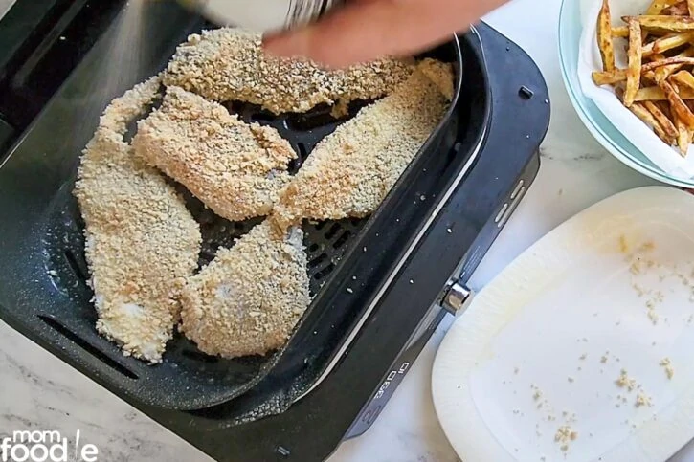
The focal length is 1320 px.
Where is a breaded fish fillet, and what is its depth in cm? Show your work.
Position in the image: (134, 234)
Edges: (117, 99), (149, 361)
Apparent span = sqrt((149 - 117)^2 + (361 - 99)^2) = 264 px
Real span ≈ 18.3 cm
Distance = focal length * real span / apparent span = 1320 * 18.3 / 264 = 91.5 cm
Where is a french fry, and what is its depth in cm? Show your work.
Position in the image: (634, 62)
Edges: (630, 105), (636, 20)
Apparent span = sqrt((636 - 630)^2 + (105 - 20)^2) = 85 px
Real span ≈ 6.1 cm
Distance = focal length * real span / apparent span = 1320 * 6.1 / 85 = 94.7 cm
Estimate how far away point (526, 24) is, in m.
1.013
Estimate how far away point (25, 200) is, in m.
0.905
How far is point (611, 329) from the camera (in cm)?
96.4
